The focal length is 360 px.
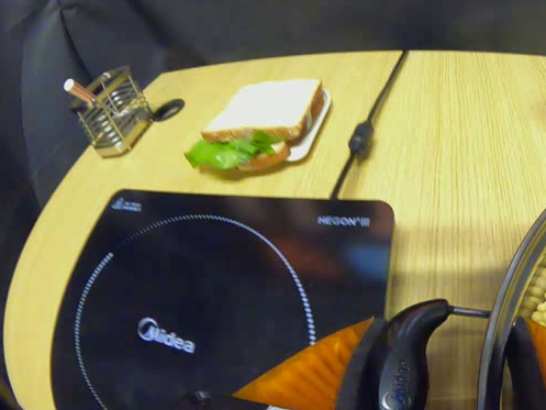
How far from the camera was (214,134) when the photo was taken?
335 millimetres

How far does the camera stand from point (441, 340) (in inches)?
6.66

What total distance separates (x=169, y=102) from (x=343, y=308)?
0.469m

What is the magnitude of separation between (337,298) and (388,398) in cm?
8.2

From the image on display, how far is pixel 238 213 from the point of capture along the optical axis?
0.794 feet

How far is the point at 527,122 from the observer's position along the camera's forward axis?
0.257m

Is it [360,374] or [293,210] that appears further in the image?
[293,210]

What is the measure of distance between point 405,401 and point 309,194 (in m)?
0.211

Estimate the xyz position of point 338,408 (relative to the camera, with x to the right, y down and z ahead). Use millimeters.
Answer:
(11, 64, 83)

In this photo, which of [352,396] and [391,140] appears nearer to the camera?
[352,396]

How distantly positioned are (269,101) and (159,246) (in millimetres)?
199

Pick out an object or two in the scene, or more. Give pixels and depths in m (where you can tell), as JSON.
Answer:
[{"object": "black cord", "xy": [366, 130]}, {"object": "sandwich", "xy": [260, 123], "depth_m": 0.318}, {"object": "induction cooktop", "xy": [200, 305], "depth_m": 0.203}, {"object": "wire holder", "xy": [114, 107]}, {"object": "wooden table", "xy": [453, 140], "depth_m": 0.274}]

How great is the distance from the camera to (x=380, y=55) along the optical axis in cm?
44.4

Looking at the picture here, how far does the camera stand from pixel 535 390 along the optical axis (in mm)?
67

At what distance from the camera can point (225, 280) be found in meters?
0.208

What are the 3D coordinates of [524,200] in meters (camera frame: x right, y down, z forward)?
(0.179, -0.001, 0.205)

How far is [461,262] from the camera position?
0.195 metres

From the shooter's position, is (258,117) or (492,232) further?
(258,117)
